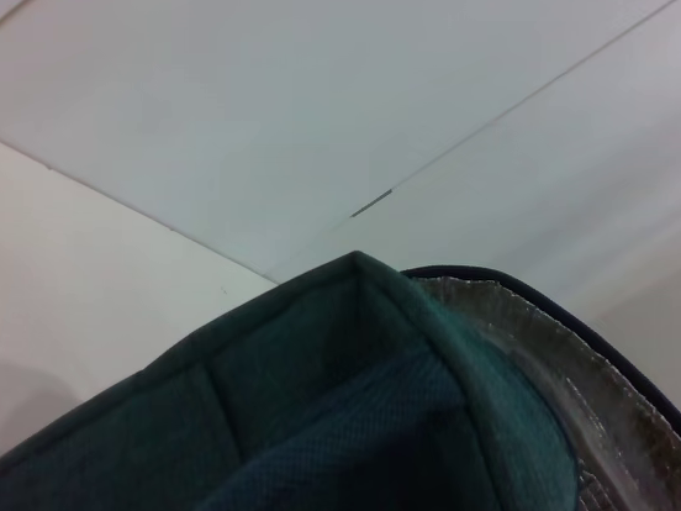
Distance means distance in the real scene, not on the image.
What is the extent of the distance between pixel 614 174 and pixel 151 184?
1.976ft

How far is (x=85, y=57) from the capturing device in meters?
0.383

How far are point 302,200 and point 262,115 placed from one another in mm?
130

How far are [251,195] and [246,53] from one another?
0.493 feet

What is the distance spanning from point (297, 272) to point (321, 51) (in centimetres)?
29.6

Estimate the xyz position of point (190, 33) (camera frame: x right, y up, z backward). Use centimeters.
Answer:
(-8.0, 11.8, -40.2)

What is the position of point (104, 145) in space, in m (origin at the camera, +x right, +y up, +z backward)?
(-0.140, 0.066, -0.445)

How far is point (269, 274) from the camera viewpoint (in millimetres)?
698

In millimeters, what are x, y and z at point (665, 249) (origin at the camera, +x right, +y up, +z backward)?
(579, 10, -1368)

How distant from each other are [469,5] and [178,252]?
26.3 centimetres

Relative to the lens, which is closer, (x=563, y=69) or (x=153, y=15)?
(x=153, y=15)

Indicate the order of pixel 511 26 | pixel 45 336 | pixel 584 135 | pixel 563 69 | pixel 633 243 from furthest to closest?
pixel 633 243, pixel 584 135, pixel 563 69, pixel 511 26, pixel 45 336

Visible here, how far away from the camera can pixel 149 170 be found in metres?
0.485

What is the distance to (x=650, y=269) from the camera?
145.7cm

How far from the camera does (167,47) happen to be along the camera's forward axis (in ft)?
1.322

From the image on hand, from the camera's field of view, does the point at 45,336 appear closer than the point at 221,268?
Yes

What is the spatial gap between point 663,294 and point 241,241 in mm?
1248

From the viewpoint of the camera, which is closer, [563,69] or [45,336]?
[45,336]

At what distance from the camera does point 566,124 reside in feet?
2.357

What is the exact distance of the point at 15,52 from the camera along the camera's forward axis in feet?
1.186

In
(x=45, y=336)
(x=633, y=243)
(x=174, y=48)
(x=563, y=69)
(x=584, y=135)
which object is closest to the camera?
(x=45, y=336)

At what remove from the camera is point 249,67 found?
1.460 feet

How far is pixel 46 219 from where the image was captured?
0.408m
